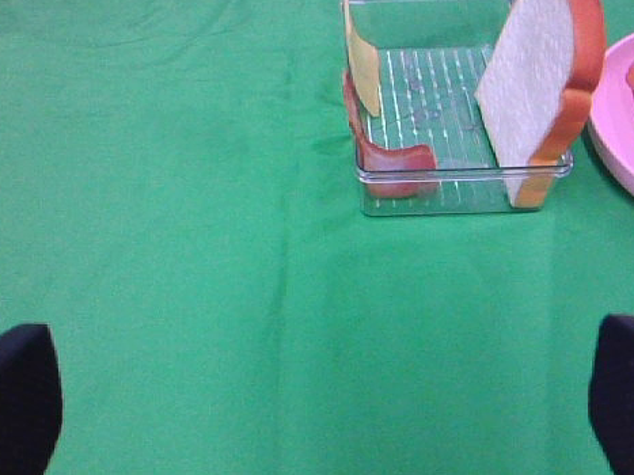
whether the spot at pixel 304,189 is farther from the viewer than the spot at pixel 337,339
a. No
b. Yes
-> b
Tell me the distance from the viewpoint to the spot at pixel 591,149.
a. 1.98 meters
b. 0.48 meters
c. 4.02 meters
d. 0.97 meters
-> b
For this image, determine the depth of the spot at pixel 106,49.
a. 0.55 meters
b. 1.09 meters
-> a
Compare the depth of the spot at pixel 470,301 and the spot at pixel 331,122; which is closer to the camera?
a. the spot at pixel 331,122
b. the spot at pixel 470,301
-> b
